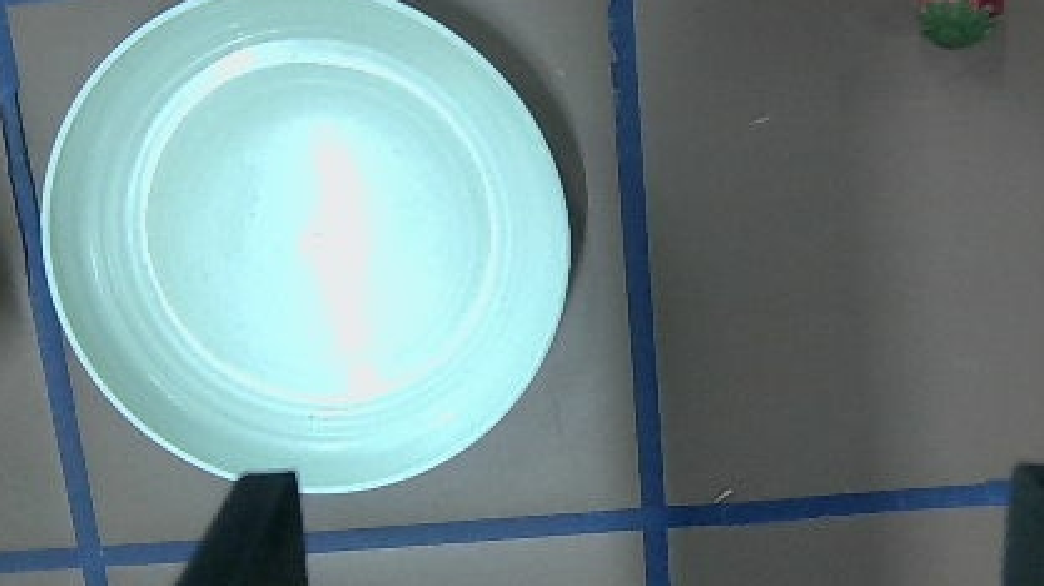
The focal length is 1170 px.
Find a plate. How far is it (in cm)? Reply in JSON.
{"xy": [306, 226], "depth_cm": 45.5}
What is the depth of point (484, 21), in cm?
44.2
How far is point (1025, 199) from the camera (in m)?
0.455
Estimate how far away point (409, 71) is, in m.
0.435
